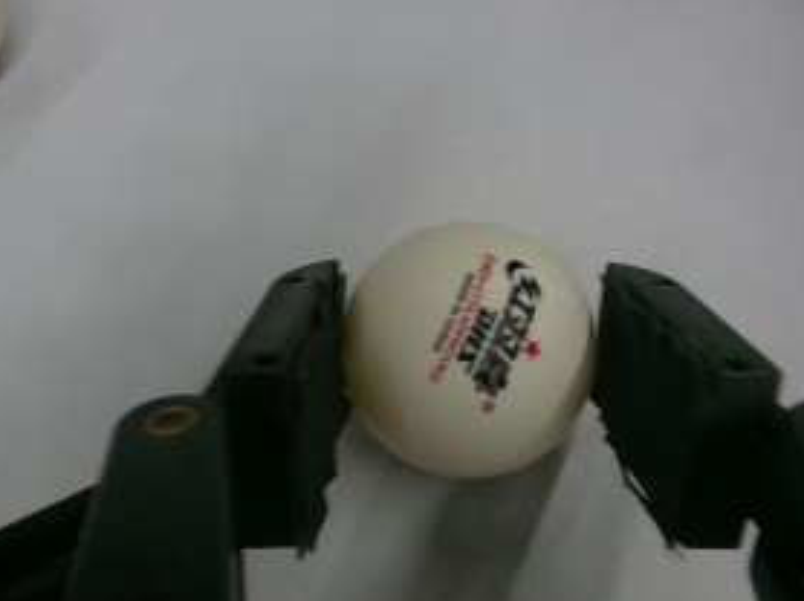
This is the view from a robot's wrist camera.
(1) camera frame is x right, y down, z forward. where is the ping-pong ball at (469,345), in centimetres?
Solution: (0.7, 0.7, 7.8)
